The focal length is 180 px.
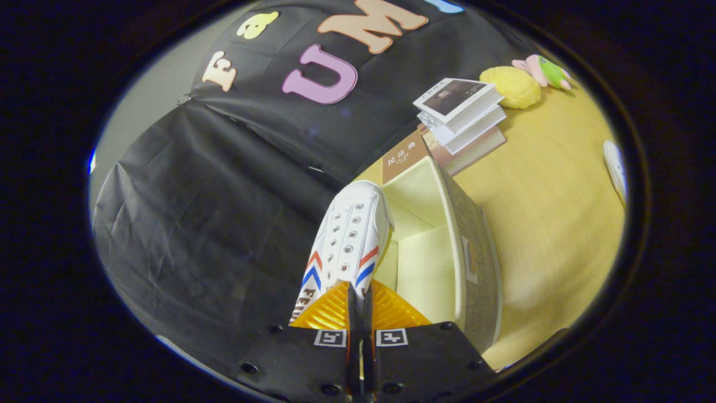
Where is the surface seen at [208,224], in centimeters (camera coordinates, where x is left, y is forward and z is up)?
(65.5, 57.2, -7.6)

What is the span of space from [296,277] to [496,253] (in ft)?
2.440

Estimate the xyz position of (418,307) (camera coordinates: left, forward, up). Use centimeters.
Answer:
(-9.6, 26.9, -20.0)

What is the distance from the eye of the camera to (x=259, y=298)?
1.879 ft

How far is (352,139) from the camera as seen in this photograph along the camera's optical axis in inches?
35.49

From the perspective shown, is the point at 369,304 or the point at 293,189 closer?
the point at 369,304

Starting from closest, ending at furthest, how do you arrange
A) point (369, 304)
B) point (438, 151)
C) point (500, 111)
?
point (369, 304)
point (500, 111)
point (438, 151)

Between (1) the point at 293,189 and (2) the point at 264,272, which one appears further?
(1) the point at 293,189

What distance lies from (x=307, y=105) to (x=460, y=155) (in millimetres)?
795

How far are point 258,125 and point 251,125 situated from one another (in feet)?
0.153

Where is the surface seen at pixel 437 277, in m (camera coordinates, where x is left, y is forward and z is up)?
(-0.129, 0.281, -0.138)

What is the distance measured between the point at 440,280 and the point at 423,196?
0.169 metres

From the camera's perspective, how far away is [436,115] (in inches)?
13.86

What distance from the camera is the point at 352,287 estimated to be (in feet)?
0.400

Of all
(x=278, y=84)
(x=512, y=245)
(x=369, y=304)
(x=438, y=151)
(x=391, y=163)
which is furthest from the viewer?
(x=278, y=84)

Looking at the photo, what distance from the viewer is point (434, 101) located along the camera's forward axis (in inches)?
15.57

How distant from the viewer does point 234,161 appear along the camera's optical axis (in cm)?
74.5

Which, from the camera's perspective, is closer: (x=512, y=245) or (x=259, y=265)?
(x=512, y=245)

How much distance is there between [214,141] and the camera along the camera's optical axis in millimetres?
700

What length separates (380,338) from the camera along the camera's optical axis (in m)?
0.062

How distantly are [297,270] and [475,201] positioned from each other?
73.4 centimetres

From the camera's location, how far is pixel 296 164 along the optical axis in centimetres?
96.3

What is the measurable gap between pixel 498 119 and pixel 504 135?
5.4 cm
